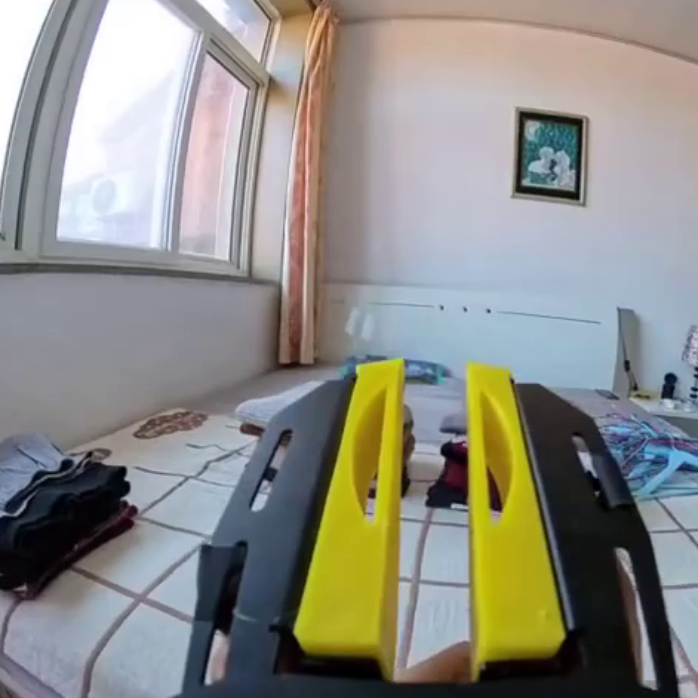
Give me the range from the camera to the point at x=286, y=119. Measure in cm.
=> 233 cm.
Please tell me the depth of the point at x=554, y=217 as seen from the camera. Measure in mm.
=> 2180 mm.
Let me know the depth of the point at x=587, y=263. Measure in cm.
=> 214 cm.
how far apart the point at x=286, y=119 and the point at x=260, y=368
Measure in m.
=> 1.45 m.
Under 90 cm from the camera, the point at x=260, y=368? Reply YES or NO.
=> NO.
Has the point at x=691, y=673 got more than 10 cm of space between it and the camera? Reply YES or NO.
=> YES.
